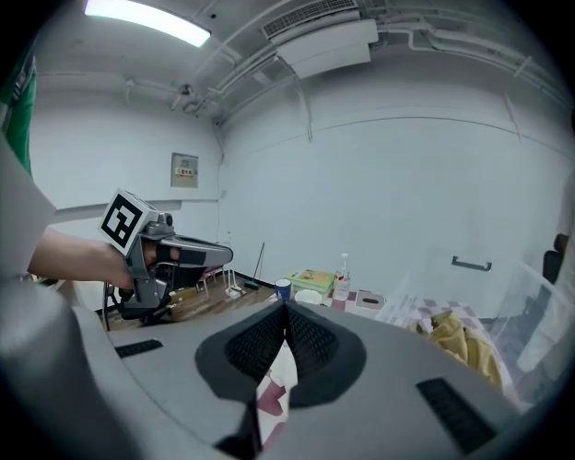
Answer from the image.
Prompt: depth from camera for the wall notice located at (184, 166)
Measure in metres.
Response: Somewhere near 1.827 metres.

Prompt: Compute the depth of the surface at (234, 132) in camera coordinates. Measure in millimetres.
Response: Estimated at 2091 millimetres.

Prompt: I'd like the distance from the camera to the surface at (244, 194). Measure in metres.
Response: The camera is 2.089 metres from the surface at (244, 194).

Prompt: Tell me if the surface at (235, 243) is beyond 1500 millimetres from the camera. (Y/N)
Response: Y

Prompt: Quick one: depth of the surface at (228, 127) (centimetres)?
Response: 215.1 centimetres, roughly.

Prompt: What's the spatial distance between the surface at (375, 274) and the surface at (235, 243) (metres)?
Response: It's about 2.108 metres.

